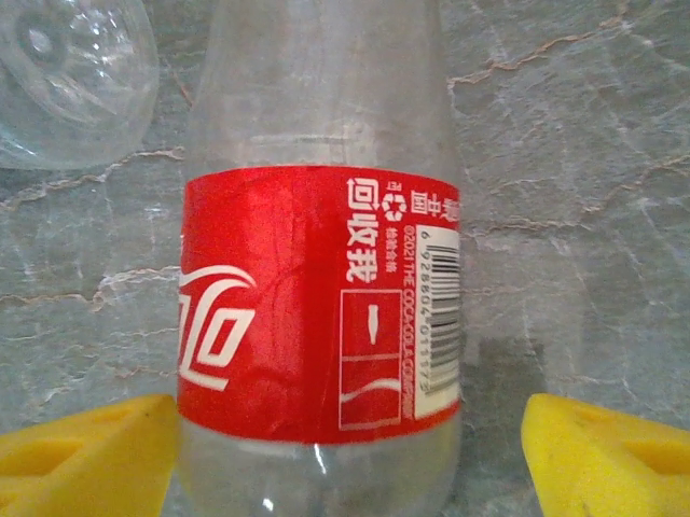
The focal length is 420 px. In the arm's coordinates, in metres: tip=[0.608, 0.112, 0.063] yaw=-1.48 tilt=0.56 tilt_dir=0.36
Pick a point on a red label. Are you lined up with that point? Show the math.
Red label: pixel (317, 323)
Where the gripper would land: (351, 413)
Error right in the picture ~ -0.001 m
Error up in the picture ~ 0.022 m
Picture right, in the arm's axes = (cos(yaw), sin(yaw)) = (cos(-1.48), sin(-1.48)) = (0.091, -0.996)
Picture up, in the arm's axes = (-sin(yaw), cos(yaw)) = (0.996, 0.091)
Move = error right * picture right + error up * picture up = -0.001 * (0.091, -0.996) + 0.022 * (0.996, 0.091) = (0.022, 0.003) m
New position = tip + move = (0.608, 0.112) + (0.022, 0.003) = (0.630, 0.115) m
Distance to move = sqrt(0.022**2 + 0.003**2) = 0.022 m
Lined up (within 0.02 m)? 0.022 >= 0.02, so no
